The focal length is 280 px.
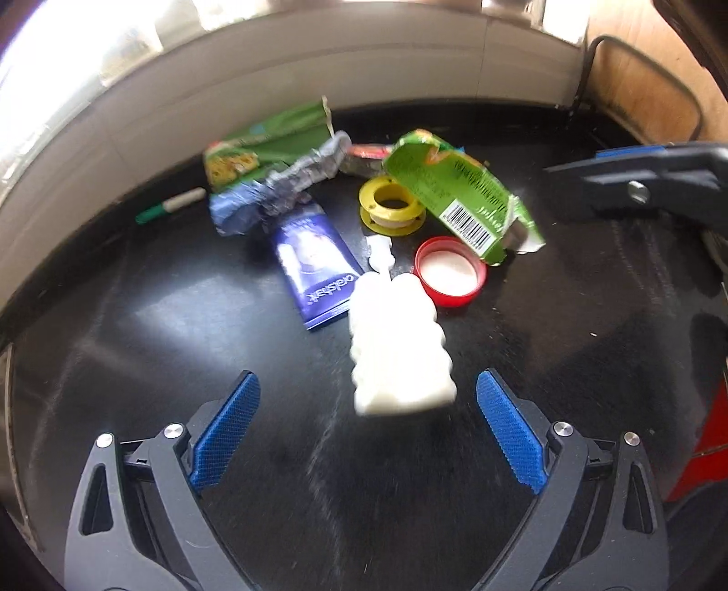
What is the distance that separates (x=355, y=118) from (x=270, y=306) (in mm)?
204

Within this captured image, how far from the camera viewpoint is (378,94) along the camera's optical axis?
0.752ft

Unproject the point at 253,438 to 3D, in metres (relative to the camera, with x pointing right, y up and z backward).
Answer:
(-0.073, -0.089, -0.161)

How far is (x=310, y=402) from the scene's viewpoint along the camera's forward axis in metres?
0.173

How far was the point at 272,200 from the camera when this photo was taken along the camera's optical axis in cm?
21.1

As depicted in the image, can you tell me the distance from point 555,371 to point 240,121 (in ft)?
1.151

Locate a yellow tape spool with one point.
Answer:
(391, 205)

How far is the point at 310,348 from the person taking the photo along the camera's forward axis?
0.189 m

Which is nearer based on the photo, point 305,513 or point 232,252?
point 305,513

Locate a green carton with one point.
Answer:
(464, 195)

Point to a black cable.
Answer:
(586, 67)

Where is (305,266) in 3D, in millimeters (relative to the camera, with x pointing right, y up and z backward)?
(-43, 27, -205)

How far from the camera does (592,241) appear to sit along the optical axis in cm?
23.8

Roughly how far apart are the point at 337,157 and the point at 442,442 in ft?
0.778

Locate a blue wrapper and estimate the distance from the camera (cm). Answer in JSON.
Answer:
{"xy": [314, 268], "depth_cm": 20.5}

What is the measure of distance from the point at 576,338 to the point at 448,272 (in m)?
0.131

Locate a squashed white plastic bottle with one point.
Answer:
(396, 346)

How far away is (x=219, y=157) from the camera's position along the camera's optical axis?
0.197 meters

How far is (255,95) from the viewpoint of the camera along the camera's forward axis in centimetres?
19.0

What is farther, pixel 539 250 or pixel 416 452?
pixel 539 250

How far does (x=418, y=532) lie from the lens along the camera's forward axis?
0.439 feet

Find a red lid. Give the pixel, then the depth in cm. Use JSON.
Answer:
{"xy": [450, 272], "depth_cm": 20.1}

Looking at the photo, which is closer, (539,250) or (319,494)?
(319,494)
